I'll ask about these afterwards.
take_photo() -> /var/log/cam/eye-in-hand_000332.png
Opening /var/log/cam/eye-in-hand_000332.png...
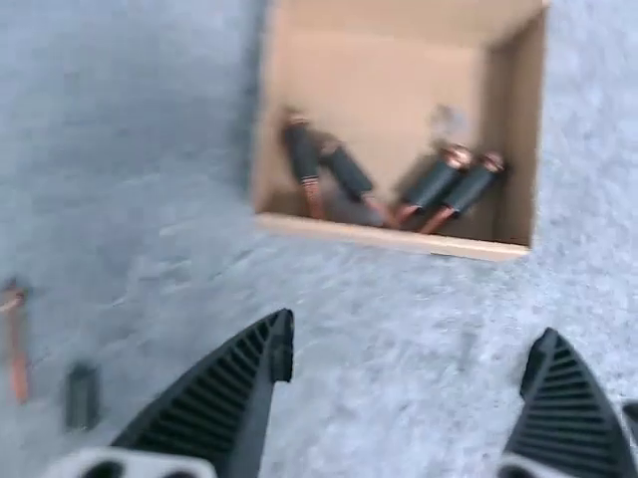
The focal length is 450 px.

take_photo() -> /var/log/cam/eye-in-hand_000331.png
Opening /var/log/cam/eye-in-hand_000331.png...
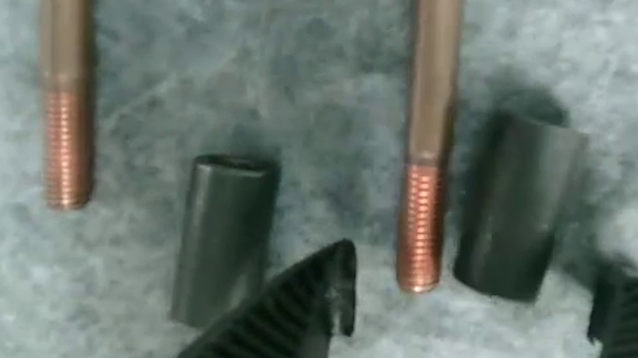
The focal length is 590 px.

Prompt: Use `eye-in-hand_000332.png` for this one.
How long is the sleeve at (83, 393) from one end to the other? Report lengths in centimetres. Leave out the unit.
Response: 4.3

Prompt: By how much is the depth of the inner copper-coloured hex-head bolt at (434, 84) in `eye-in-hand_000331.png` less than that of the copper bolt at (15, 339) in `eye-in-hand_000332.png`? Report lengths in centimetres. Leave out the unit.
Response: 17.8

